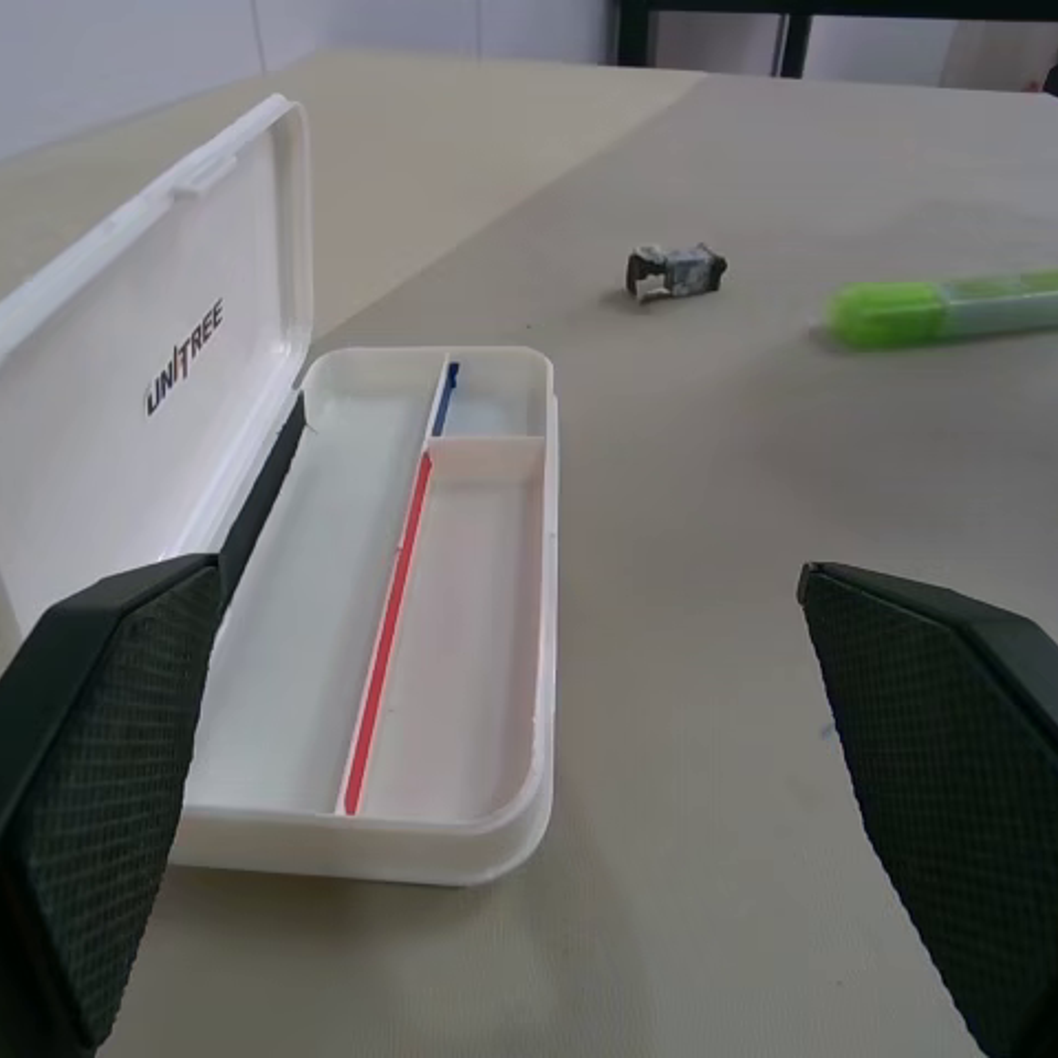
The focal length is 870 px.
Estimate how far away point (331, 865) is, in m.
0.155
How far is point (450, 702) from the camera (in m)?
0.195
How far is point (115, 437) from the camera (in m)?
0.178
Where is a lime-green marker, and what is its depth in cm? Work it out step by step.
Pixel: (988, 303)
Edges: (979, 278), (984, 335)
Apparent size = sqrt((984 - 979)^2 + (335 - 278)^2) = 57 px
Real size: about 2.3 cm
Depth = focal length * real size / apparent size = 870 * 2.3 / 57 = 35.1 cm
